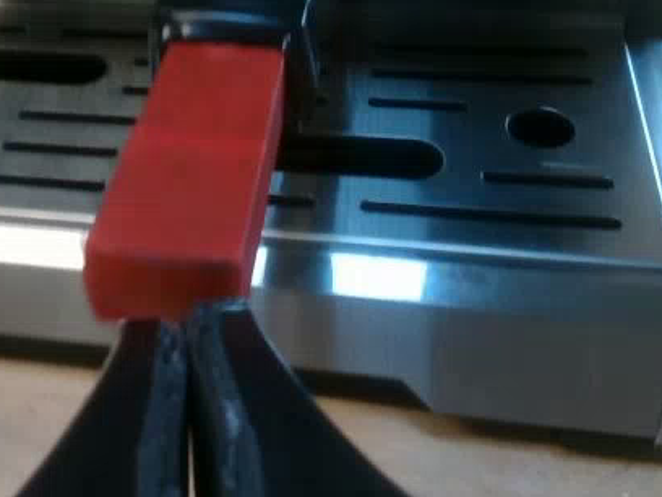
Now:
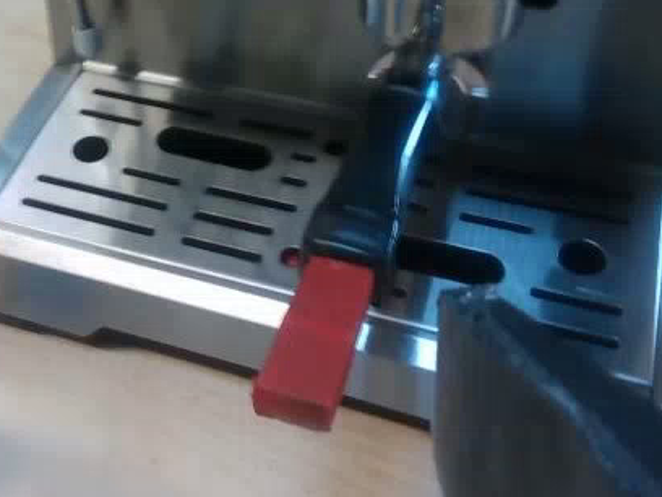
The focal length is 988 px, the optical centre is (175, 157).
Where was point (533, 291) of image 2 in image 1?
[484, 175]
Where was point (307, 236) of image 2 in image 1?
[156, 13]
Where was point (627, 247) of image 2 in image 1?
[597, 110]
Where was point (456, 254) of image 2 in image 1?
[370, 146]
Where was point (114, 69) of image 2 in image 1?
out of view
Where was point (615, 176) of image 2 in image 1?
[556, 34]
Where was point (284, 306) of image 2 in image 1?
hidden
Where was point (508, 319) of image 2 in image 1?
on the gripper
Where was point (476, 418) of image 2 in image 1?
on the gripper
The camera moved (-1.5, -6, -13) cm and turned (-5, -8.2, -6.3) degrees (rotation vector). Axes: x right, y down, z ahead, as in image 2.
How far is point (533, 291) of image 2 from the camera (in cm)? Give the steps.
Same point in image 1: (484, 175)
Lens distortion: small
With the camera's turn undone = (484, 175) rotated by (5, 8.2, 6.3) degrees = (648, 131)
Parallax in y = 131 - 291 = -160 px
Pixels from centre = 131 - 157 = -26 px
Depth = (focal length × move down - pixels from centre × move ahead) / parallax = (988 × (-6) - (-26) × (-13)) / (-160) = (-5928 - 338) / (-160) = -6266 / (-160) = 39.2 cm
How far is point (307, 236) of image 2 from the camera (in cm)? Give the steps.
Same point in image 1: (156, 13)
Lens distortion: small
With the camera's turn undone = (156, 13) rotated by (5, 8.2, 6.3) degrees = (320, -71)
Parallax in y = -71 - 236 = -307 px
Pixels from centre = -71 - 157 = -228 px
Depth = (focal length × move down - pixels from centre × move ahead) / parallax = (988 × (-6) - (-228) × (-13)) / (-307) = (-5928 - 2964) / (-307) = -8892 / (-307) = 29.0 cm
